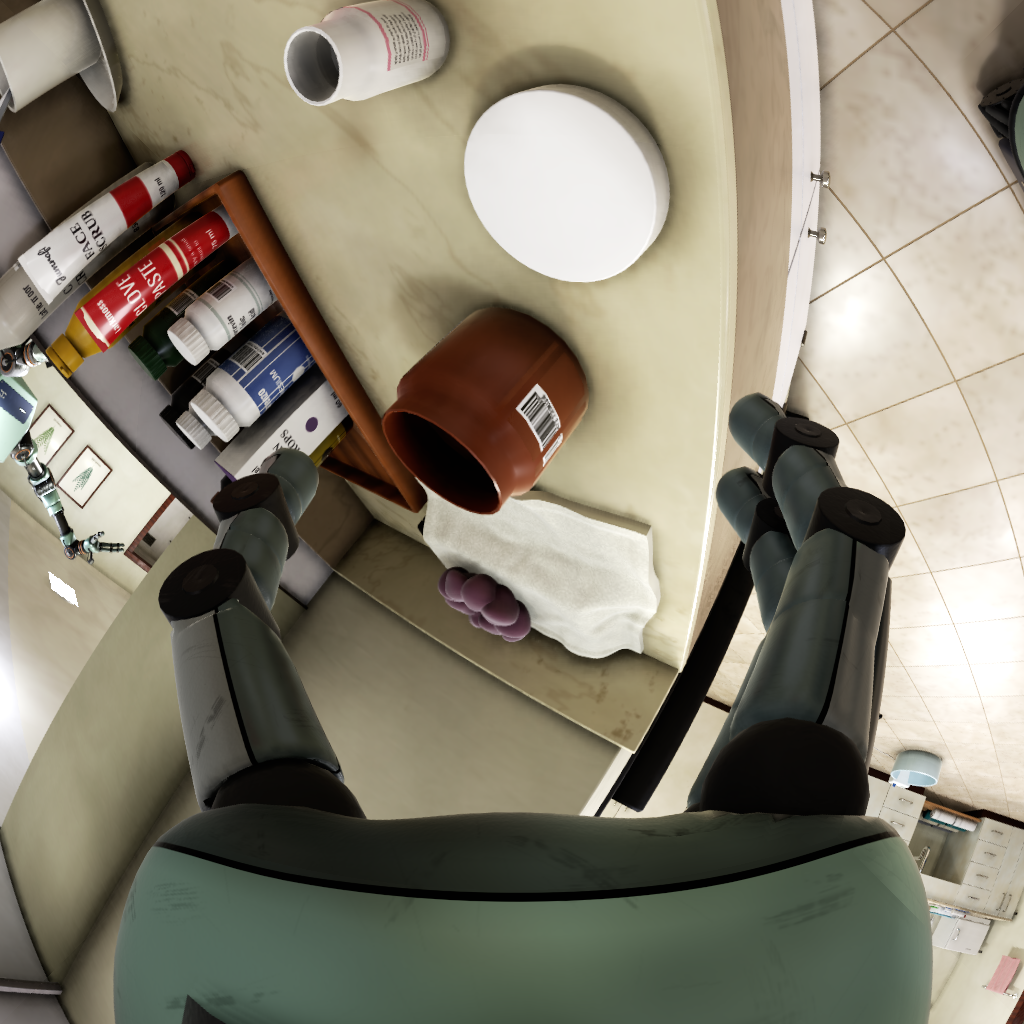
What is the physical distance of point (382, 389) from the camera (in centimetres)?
44.3

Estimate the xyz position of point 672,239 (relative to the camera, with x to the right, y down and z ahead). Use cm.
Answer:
(6.8, -11.6, 17.4)

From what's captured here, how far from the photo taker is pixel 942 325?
668mm

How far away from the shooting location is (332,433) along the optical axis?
1.669ft

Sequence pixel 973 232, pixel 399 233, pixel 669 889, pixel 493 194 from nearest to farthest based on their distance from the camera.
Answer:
pixel 669 889, pixel 493 194, pixel 399 233, pixel 973 232

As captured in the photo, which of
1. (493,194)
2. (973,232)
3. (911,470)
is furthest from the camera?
(911,470)

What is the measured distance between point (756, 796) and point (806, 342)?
1.209 metres

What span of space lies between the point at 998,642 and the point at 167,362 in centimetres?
234.7

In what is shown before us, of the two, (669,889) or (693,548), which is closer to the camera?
(669,889)

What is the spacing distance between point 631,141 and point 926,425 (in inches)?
47.86

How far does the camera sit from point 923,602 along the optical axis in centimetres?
125.5

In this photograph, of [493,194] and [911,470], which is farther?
[911,470]

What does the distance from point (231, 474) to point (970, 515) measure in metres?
1.625

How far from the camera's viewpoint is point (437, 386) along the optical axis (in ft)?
0.785

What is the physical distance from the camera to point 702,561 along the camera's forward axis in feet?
1.184

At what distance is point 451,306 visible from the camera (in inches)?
11.49

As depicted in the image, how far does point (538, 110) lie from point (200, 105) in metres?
0.315

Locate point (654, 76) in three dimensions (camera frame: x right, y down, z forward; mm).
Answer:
(51, -157, 118)

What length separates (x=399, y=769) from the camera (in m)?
0.612

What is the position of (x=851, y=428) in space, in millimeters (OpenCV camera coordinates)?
(887, -218, 1028)

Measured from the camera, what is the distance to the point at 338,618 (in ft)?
2.609

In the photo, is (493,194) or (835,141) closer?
(493,194)
